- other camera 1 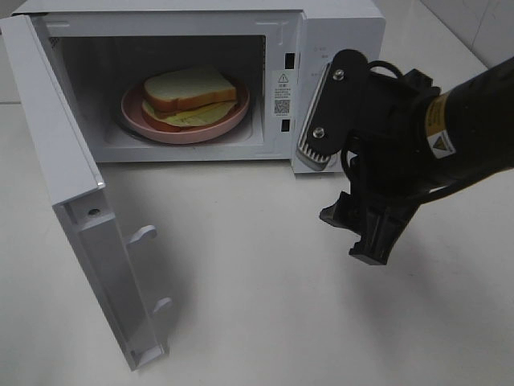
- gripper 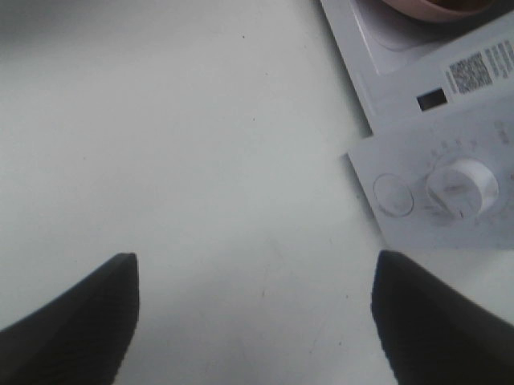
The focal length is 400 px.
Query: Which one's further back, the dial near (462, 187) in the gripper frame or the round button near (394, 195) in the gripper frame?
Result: the round button
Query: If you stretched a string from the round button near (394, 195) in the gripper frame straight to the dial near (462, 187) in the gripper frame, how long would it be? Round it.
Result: 0.07 m
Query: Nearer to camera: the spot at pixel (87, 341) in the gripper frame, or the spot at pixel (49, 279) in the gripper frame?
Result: the spot at pixel (87, 341) in the gripper frame
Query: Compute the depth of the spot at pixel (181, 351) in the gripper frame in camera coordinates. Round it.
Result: 0.27 m
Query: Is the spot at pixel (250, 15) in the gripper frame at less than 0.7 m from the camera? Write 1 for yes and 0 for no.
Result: 1
